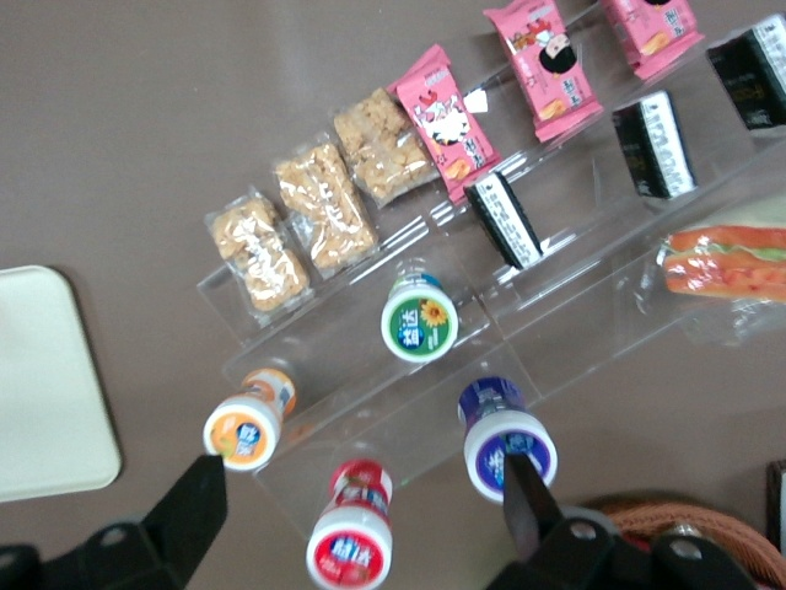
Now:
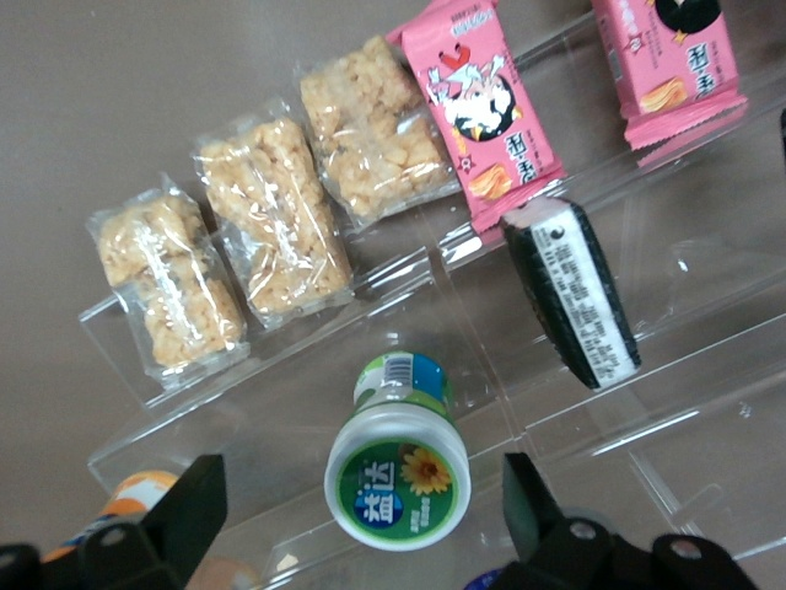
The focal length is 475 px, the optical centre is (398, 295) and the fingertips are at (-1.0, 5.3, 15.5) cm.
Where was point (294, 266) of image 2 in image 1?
[340, 233]
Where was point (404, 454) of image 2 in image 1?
[422, 304]
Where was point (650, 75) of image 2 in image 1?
[542, 98]
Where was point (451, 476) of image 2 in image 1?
[446, 314]
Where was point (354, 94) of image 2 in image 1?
[369, 124]
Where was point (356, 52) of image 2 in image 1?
[367, 98]
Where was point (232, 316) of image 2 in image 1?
[301, 272]
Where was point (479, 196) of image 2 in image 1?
[451, 178]
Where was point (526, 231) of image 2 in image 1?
[473, 187]
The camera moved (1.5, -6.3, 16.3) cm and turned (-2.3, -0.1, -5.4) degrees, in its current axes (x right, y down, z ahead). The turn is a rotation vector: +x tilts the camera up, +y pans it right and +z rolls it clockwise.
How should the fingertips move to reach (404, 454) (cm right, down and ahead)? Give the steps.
Match in image 1: (422, 304)
Lens distortion: small
Without the rotation = (422, 304) rotated by (2.3, 0.1, 5.4) degrees = (423, 287)
Parallax in y = 287 − 454 = -167 px
Pixels from centre = 287 − 295 = -8 px
Depth = (focal length × move down − pixels from centre × move ahead) / parallax = (475 × (-6.3) − (-8) × 16.3) / (-167) = (-2992.5 − (-130.4)) / (-167) = -2862.1 / (-167) = 17.1 cm
Right of the camera = (x − centre x) × depth / focal length = (404 − 398) × 17.1 / 475 = 0.2 cm
Down from the camera = (y − centre y) × depth / focal length = (454 − 295) × 17.1 / 475 = 5.7 cm
Offset = (right, down, depth) − fingertips = (0.2, 5.7, 17.1) − (-1.0, 5.3, 15.5) = (1.2, 0.4, 1.6) cm
If I closed now, would that point be between the fingertips? no
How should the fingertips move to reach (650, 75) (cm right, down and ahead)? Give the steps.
Match in image 1: (542, 98)
Lens distortion: small
Without the rotation = (542, 98) rotated by (2.3, 0.1, 5.4) degrees = (565, 90)
Parallax in x = 565 − 650 = -85 px
Pixels from centre = 565 − 398 = 167 px
Depth = (focal length × move right − pixels from centre × move ahead) / parallax = (475 × 1.5 − 167 × 16.3) / (-85) = (712.5 − 2722.1) / (-85) = -2009.6 / (-85) = 23.6 cm
Right of the camera ≈ 12.7 cm
Down from the camera ≈ -11.1 cm
Offset = (right, down, depth) − fingertips = (12.7, -11.1, 23.6) − (-1.0, 5.3, 15.5) = (13.7, -16.4, 8.1) cm
If I closed now, would that point be between the fingertips? no
